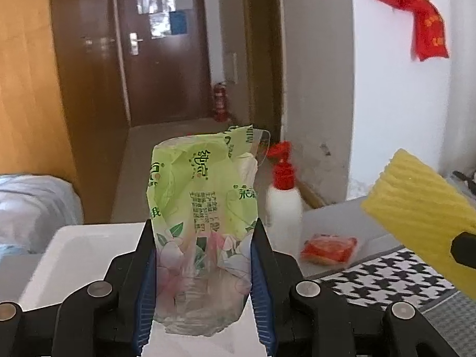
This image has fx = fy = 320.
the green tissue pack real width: 3 centimetres
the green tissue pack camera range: 12 centimetres
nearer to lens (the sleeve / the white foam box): the sleeve
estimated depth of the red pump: 36 centimetres
